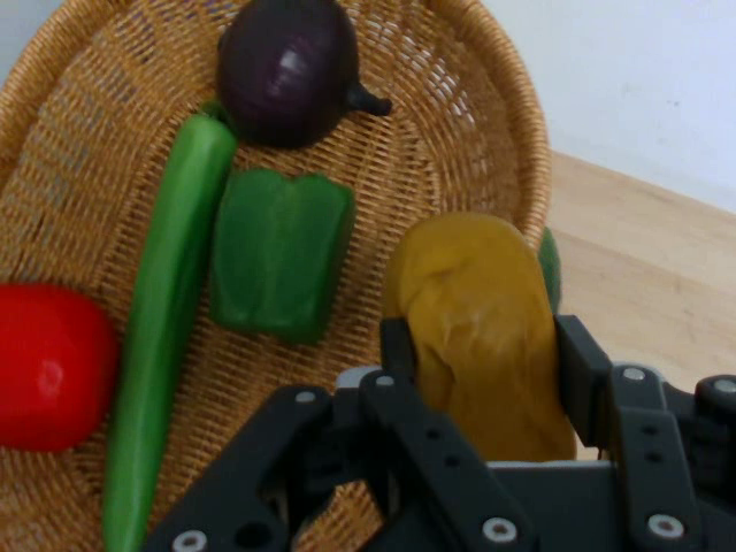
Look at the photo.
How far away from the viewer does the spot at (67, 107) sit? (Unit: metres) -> 0.37 m
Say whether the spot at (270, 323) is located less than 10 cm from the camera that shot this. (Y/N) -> N
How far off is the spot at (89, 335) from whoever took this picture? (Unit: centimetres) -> 33 cm
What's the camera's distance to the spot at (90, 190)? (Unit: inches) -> 15 in
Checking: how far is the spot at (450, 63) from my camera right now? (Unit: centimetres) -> 37 cm
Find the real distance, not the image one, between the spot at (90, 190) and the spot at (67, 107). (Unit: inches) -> 2 in
